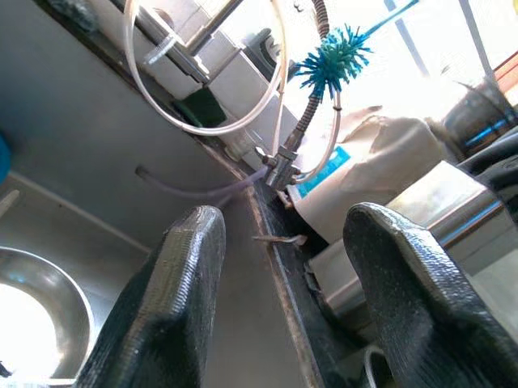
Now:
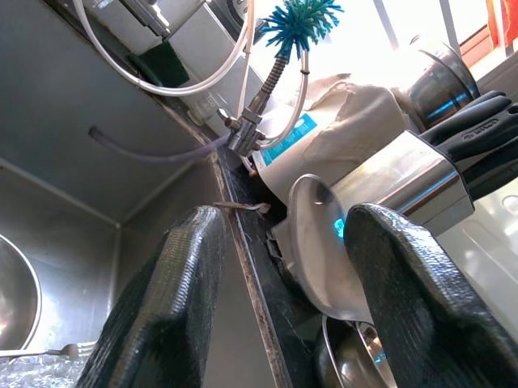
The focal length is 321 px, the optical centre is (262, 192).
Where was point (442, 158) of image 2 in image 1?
[483, 188]
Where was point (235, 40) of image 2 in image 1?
[268, 80]
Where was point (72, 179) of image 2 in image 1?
[120, 215]
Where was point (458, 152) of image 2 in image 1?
[501, 181]
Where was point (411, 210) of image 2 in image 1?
[454, 242]
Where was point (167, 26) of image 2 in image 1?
[207, 73]
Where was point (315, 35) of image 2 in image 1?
[346, 76]
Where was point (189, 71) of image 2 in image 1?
[227, 112]
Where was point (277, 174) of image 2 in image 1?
[313, 206]
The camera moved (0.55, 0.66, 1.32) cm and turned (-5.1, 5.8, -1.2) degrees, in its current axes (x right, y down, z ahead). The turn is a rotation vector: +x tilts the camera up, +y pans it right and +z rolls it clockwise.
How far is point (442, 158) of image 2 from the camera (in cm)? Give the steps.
In image 1: (483, 188)
Lens distortion: small
Corrected for the turn = (483, 188) rotated by (5.1, -5.8, 1.2) degrees = (439, 164)
Disparity in y = 164 - 158 = 6 px, too small to triangulate
Depth ≈ 36.3 cm
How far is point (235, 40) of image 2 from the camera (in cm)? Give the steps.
In image 1: (268, 80)
Lens distortion: small
Corrected for the turn = (268, 80) rotated by (5.1, -5.8, 1.2) degrees = (238, 46)
Disparity in y = 46 - 40 = 6 px, too small to triangulate
Depth ≈ 51.3 cm
